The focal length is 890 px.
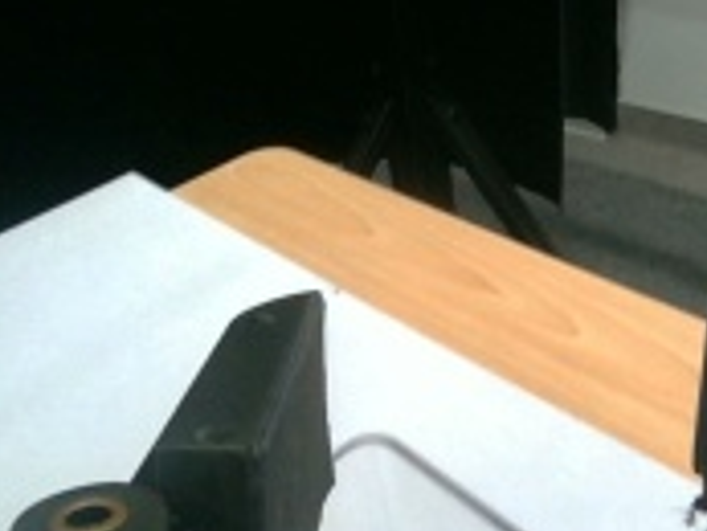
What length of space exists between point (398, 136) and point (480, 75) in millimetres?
200

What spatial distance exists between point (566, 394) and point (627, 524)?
88 mm

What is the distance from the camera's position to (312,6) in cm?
129.0

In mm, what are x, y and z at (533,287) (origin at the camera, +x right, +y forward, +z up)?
(86, 419, -11)

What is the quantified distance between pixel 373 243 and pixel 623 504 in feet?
0.76

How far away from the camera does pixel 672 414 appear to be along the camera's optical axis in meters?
0.33

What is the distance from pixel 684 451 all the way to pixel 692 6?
4.851ft

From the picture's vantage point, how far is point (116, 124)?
1118mm

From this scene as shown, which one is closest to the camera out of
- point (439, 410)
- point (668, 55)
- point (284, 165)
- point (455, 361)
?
point (439, 410)

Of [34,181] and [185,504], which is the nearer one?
[185,504]

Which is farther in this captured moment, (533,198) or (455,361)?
(533,198)

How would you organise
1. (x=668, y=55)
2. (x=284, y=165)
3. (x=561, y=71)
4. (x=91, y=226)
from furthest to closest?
1. (x=668, y=55)
2. (x=561, y=71)
3. (x=284, y=165)
4. (x=91, y=226)

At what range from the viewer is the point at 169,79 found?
115.4 cm

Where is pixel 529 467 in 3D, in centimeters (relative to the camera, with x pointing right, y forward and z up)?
(6.1, 29.9, -7.0)

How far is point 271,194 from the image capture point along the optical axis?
0.54 m

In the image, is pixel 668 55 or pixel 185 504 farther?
pixel 668 55

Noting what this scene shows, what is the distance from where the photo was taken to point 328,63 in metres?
1.34

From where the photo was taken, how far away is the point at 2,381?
0.40m

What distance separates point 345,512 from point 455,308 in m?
0.24

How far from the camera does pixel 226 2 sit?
1180 mm

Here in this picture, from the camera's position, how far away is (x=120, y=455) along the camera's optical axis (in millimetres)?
342

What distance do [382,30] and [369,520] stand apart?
1292mm

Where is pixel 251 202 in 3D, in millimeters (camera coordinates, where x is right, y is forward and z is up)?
(-59, 537, 37)
